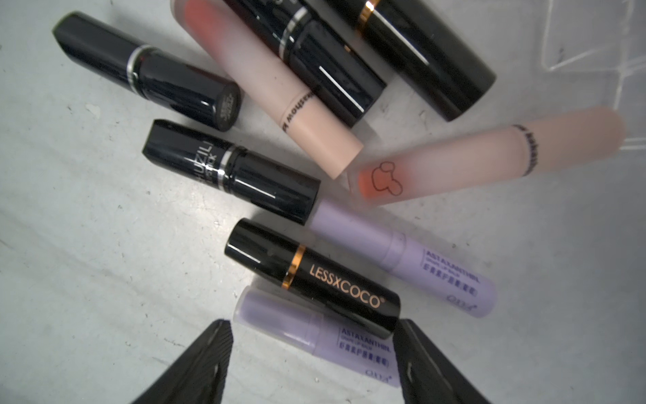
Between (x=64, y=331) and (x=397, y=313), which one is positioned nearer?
(x=397, y=313)

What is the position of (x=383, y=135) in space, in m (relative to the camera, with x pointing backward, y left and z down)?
(-0.103, -0.026, -0.028)

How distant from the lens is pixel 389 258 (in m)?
0.098

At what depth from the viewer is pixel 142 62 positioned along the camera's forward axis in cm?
8.7

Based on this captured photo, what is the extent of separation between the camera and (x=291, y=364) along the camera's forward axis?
0.407ft

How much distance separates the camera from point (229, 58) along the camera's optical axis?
0.289 ft

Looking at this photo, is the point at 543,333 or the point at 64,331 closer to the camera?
the point at 543,333

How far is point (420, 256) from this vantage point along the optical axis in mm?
97

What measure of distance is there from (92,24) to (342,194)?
0.122 metres

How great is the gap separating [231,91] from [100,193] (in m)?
0.093

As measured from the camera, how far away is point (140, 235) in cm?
11.9

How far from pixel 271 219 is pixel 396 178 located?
0.061m

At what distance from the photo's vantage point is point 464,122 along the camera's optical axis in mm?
100

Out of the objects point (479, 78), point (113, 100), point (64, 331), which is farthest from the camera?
point (64, 331)

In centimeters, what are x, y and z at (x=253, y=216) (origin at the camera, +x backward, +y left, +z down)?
(-11.3, 3.5, 0.7)

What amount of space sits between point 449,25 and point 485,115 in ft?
0.122

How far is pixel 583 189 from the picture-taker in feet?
0.330

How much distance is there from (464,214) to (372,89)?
0.066m

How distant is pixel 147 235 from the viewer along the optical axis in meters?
0.119

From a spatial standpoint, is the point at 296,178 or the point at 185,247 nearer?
the point at 296,178

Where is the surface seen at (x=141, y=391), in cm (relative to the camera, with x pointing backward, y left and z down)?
(-13.5, 11.1, 10.8)

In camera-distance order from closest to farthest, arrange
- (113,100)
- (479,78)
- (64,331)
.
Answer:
(479,78), (113,100), (64,331)

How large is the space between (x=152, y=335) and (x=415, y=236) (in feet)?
0.506
